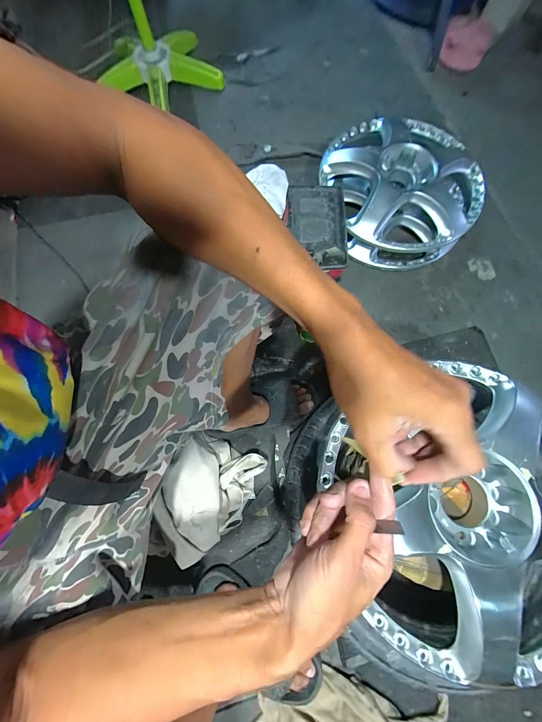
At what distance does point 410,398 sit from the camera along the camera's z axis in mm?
176

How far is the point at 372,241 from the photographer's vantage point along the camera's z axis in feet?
2.29

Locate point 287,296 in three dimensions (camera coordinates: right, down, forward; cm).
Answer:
(1.2, -4.6, 19.4)

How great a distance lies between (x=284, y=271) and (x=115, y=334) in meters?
0.17

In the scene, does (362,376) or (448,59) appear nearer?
(362,376)

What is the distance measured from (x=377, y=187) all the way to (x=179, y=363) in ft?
2.30

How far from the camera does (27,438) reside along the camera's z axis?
167 millimetres

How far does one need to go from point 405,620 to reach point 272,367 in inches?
21.10

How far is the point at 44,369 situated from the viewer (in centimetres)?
19.2

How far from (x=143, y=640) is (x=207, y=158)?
387mm

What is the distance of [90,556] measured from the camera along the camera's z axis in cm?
28.9

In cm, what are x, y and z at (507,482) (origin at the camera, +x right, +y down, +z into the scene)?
(35.4, 18.2, 40.6)

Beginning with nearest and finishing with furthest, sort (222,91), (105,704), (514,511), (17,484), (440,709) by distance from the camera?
(17,484)
(105,704)
(514,511)
(440,709)
(222,91)

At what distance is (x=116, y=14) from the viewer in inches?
39.78

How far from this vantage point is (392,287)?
0.78 meters

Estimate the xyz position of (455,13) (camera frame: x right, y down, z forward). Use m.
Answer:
(0.625, -1.178, 0.919)

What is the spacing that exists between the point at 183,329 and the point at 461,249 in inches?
34.31

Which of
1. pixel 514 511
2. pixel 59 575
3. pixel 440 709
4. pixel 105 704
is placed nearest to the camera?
pixel 105 704

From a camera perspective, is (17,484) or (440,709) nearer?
(17,484)

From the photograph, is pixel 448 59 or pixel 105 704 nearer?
pixel 105 704

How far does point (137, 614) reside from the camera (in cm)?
24.4

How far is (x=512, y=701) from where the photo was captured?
1.757 ft

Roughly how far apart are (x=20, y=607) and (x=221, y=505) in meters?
0.35
